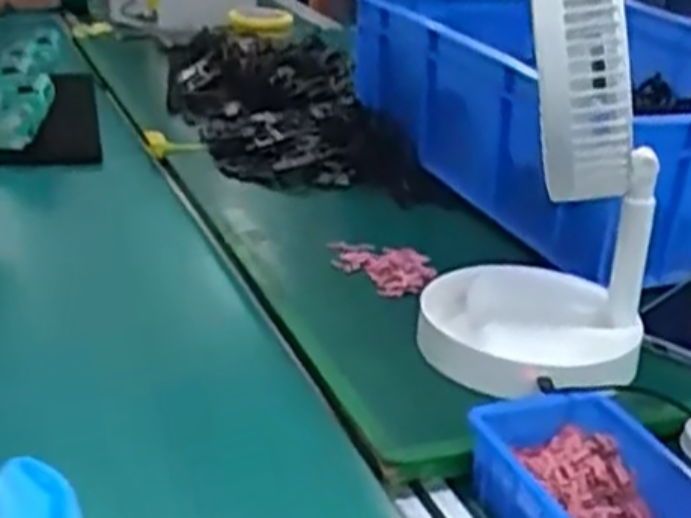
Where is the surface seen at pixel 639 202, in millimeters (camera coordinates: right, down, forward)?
(187, -36, 675)

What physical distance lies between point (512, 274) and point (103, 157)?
17.47 inches

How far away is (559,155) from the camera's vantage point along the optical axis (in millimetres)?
609

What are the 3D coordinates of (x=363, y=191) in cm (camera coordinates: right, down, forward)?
(1.7, -6.3, 100.5)

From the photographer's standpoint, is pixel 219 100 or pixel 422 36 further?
pixel 219 100

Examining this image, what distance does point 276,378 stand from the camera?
1.284 metres

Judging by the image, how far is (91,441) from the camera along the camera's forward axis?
1319 millimetres

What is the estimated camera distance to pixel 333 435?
1326 millimetres

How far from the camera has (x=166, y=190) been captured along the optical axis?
1.072 meters

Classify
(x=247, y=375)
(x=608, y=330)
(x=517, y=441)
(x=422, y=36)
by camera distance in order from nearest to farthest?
(x=517, y=441) → (x=608, y=330) → (x=422, y=36) → (x=247, y=375)

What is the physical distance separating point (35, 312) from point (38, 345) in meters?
0.051

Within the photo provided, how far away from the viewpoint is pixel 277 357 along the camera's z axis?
1271 mm

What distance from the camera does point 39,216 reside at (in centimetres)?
107.7

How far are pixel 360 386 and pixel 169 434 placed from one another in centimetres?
60.0

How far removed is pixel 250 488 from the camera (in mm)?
1360

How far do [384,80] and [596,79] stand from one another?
436 mm

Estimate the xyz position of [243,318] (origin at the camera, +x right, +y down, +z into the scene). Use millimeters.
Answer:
(-118, 69, 1228)

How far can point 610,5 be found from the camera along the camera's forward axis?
573mm

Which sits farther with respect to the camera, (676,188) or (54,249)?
(54,249)

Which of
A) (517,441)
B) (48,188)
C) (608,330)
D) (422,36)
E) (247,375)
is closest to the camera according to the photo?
(517,441)

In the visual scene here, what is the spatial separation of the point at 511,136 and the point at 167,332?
0.531 metres

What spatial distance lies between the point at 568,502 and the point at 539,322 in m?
0.162

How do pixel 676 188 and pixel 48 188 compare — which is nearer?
pixel 676 188
